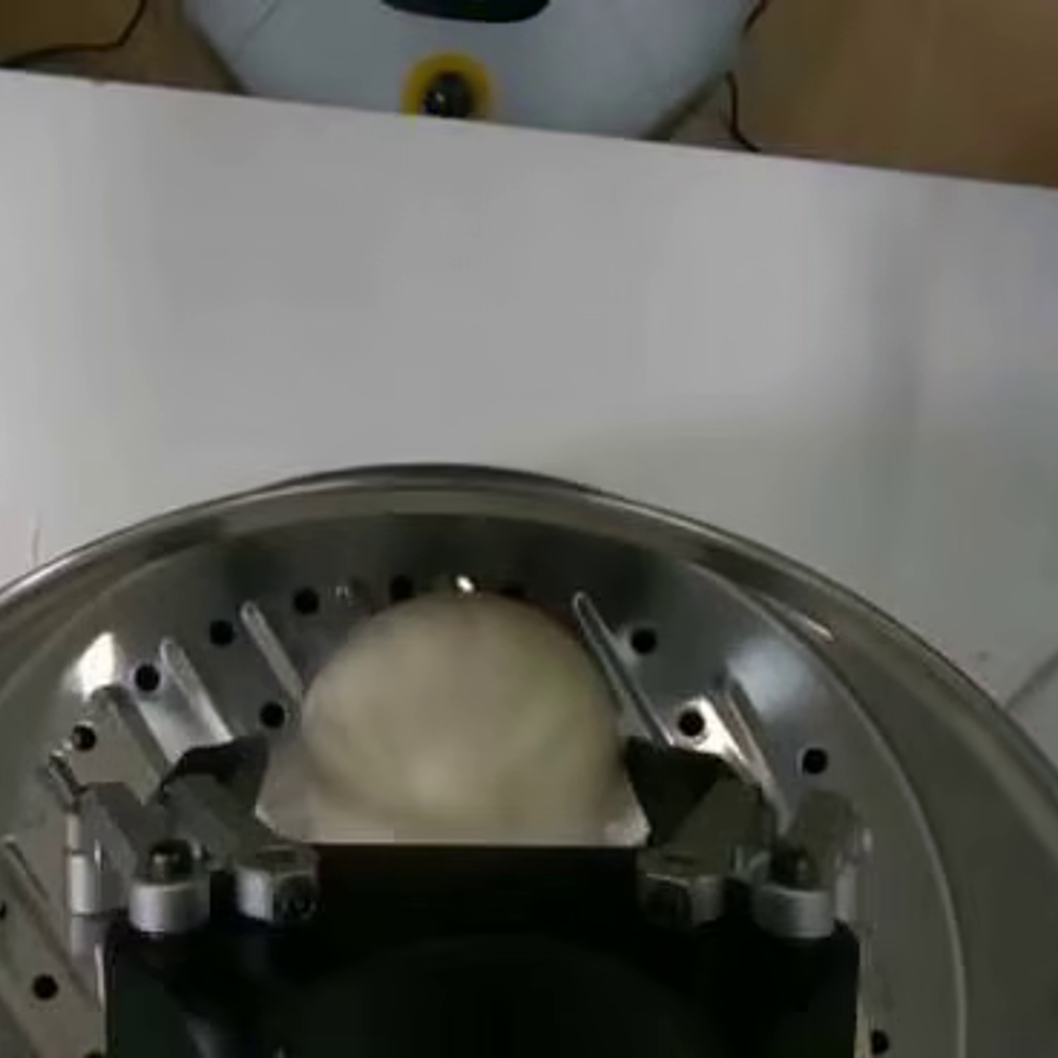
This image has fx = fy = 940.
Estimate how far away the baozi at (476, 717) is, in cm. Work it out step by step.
True span ≈ 7.2 cm
Opposite edges: (300, 717), (622, 717)
Span in pixels = 622 - 300 = 322 px
Depth = focal length · true span / span in pixels = 940 · 7.2 / 322 = 21.0 cm
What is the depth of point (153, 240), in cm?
37.7
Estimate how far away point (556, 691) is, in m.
0.204
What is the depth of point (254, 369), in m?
0.380
